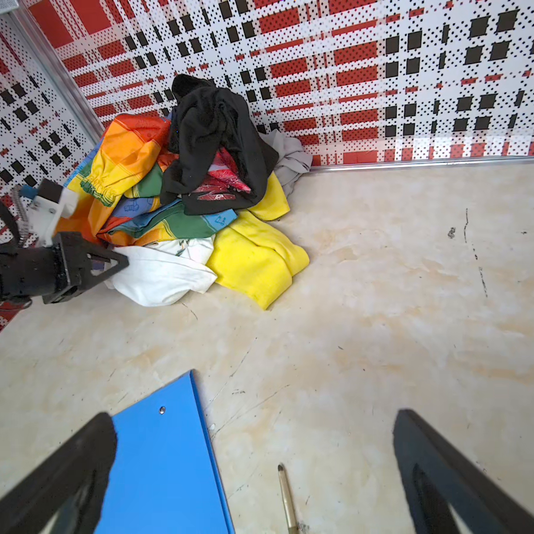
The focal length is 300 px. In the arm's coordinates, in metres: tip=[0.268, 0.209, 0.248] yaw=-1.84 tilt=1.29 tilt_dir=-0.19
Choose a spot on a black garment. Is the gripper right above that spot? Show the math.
Black garment: at (212, 123)
Going straight down, the gripper lands: below the picture
Offset right in the picture ≈ -0.076 m
Offset up in the picture ≈ 0.427 m
Picture right, in the arm's axes = (cos(yaw), sin(yaw)) = (cos(-1.84), sin(-1.84)) = (-0.266, -0.964)
Picture up, in the arm's axes = (-sin(yaw), cos(yaw)) = (0.964, -0.266)
Move = offset right × picture right + offset up × picture up = -0.076 × (-0.266, -0.964) + 0.427 × (0.964, -0.266) = (0.432, -0.040) m
Target = tip + move = (0.268, 0.209) + (0.432, -0.040) = (0.700, 0.169) m
Length of the move = √(0.432² + (-0.040)²) = 0.434 m
Lined up (within 0.02 m)? 0.434 ≥ 0.02, so no
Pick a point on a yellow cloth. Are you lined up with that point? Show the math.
Yellow cloth: at (254, 262)
Going straight down, the gripper lands: below the picture
Offset right in the picture ≈ -0.054 m
Offset up in the picture ≈ 0.280 m
Picture right, in the arm's axes = (cos(yaw), sin(yaw)) = (cos(-1.84), sin(-1.84)) = (-0.266, -0.964)
Picture up, in the arm's axes = (-sin(yaw), cos(yaw)) = (0.964, -0.266)
Move = offset right × picture right + offset up × picture up = -0.054 × (-0.266, -0.964) + 0.280 × (0.964, -0.266) = (0.284, -0.022) m
Target = tip + move = (0.268, 0.209) + (0.284, -0.022) = (0.552, 0.187) m
Length of the move = √(0.284² + (-0.022)²) = 0.285 m
Lined up (within 0.02 m)? 0.285 ≥ 0.02, so no
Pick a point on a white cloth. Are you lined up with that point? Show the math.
White cloth: at (165, 271)
Going straight down, the gripper lands: below the picture
Offset right in the picture ≈ -0.193 m
Offset up in the picture ≈ 0.290 m
Picture right, in the arm's axes = (cos(yaw), sin(yaw)) = (cos(-1.84), sin(-1.84)) = (-0.266, -0.964)
Picture up, in the arm's axes = (-sin(yaw), cos(yaw)) = (0.964, -0.266)
Move = offset right × picture right + offset up × picture up = -0.193 × (-0.266, -0.964) + 0.290 × (0.964, -0.266) = (0.331, 0.109) m
Target = tip + move = (0.268, 0.209) + (0.331, 0.109) = (0.599, 0.318) m
Length of the move = √(0.331² + 0.109²) = 0.348 m
Lined up (within 0.02 m)? 0.348 ≥ 0.02, so no
